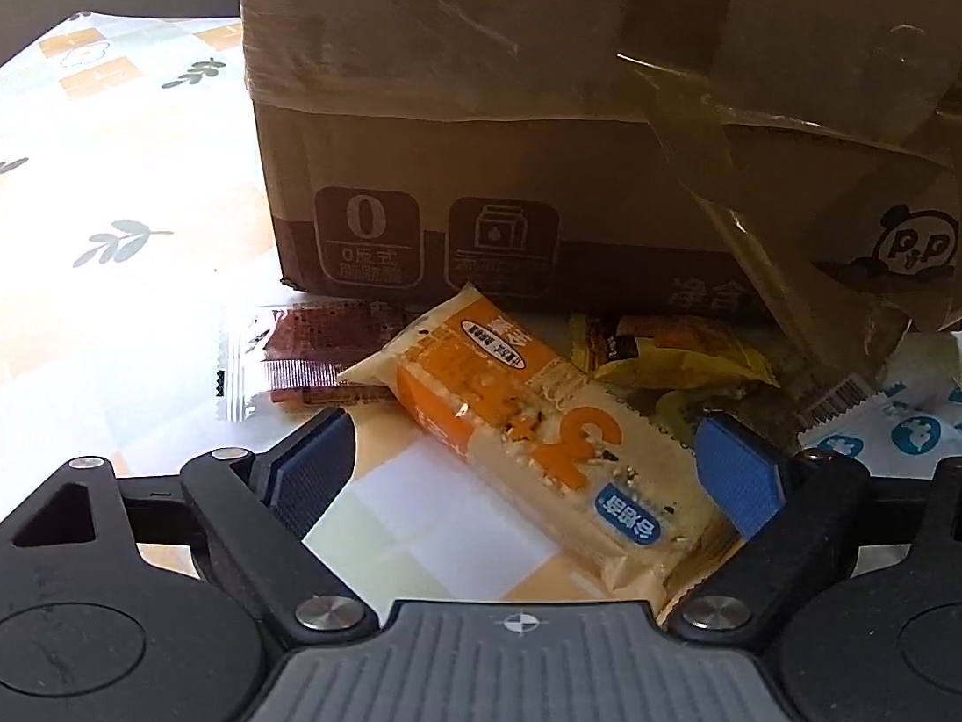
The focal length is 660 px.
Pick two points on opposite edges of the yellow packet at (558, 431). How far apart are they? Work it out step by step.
Real size ≈ 4.0 cm
Opposite edges: (506, 496), (597, 385)
Size in the image = √((597 - 506)² + (496 - 385)²) = 144 px
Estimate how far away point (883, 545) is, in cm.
9.1
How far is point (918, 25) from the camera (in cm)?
15.8
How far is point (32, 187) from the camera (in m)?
0.274
